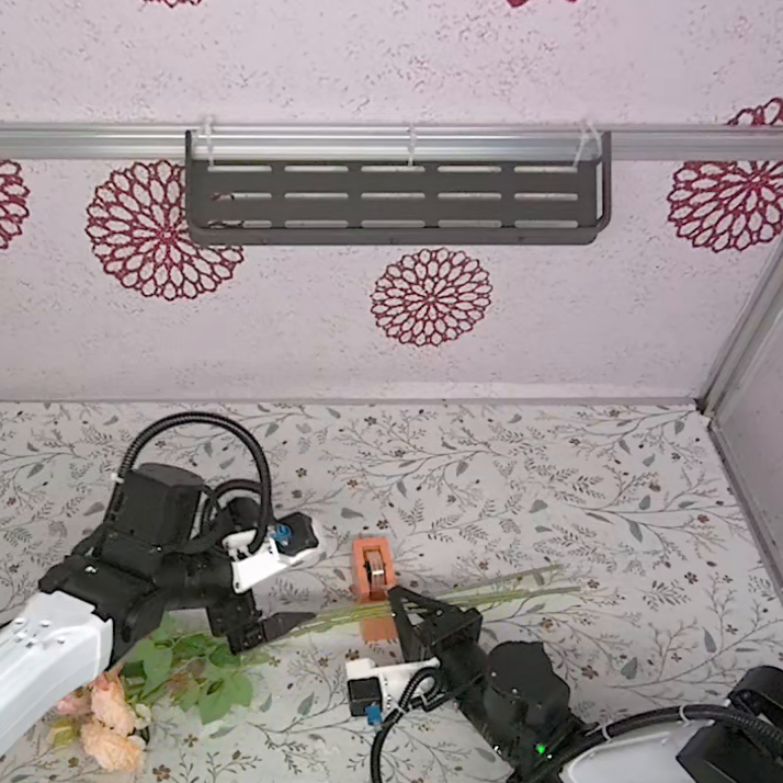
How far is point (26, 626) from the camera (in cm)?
56.2
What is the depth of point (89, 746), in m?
0.858
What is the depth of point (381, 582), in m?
0.972
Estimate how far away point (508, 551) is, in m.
1.076
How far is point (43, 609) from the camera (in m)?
0.580
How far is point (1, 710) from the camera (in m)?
0.498
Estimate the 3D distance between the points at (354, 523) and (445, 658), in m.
0.347
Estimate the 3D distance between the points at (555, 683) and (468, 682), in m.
0.102
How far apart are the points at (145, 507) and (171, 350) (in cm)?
59.9
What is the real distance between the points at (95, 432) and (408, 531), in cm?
48.1
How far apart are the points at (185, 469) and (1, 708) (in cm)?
27.3
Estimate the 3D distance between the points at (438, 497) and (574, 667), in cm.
29.1
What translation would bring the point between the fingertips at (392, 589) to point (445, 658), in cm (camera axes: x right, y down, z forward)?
4.1, 5.5, -8.7
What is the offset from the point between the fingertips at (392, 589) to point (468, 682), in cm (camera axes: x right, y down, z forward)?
5.9, 7.4, -10.5
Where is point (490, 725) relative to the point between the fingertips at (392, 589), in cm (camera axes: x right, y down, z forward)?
7.5, 10.7, -12.7
